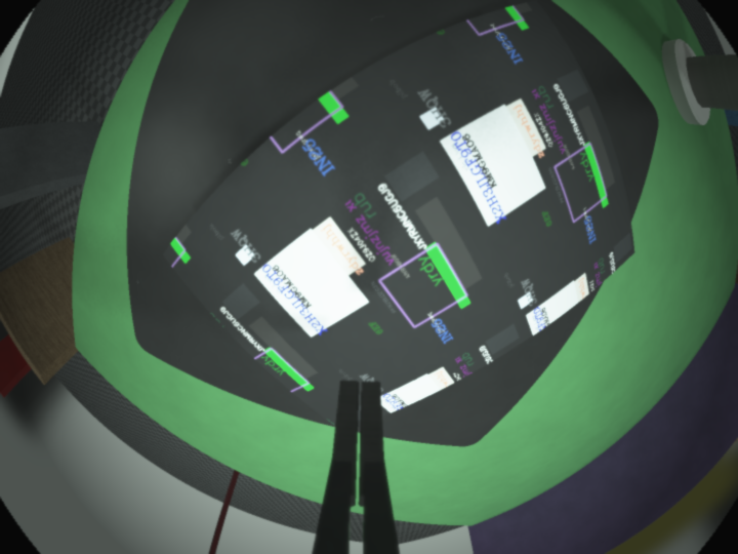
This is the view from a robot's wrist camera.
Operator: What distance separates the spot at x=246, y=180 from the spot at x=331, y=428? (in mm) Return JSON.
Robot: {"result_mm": 213}
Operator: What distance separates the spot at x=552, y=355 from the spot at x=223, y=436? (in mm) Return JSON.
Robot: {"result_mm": 343}
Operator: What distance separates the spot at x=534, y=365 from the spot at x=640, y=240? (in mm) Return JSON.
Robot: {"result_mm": 148}
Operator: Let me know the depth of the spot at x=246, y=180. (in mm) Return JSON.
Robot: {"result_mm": 99}
